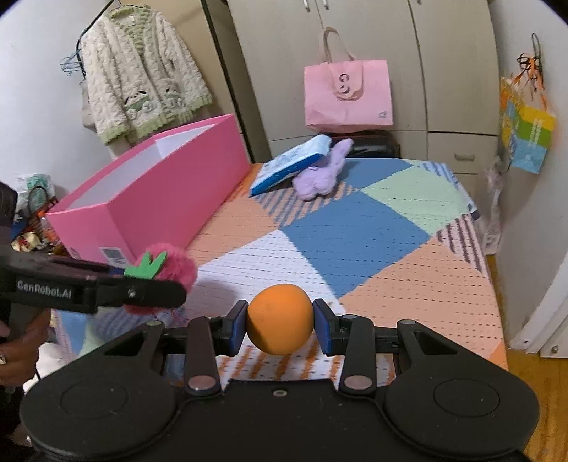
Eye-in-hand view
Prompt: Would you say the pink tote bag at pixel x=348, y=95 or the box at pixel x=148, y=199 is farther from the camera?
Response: The pink tote bag

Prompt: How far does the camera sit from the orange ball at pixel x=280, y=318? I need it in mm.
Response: Around 124 millimeters

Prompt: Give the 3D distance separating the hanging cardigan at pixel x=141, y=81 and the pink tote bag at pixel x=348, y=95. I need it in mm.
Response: Around 818 millimeters

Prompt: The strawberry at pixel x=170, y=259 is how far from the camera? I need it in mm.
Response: Around 170 millimeters

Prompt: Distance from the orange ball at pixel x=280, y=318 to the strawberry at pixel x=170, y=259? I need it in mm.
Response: Around 91 millimeters

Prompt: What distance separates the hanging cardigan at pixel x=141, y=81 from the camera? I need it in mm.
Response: Around 822 millimeters

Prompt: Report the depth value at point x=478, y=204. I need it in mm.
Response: Around 934 millimeters

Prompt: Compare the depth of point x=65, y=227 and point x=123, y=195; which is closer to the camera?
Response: Point x=123, y=195

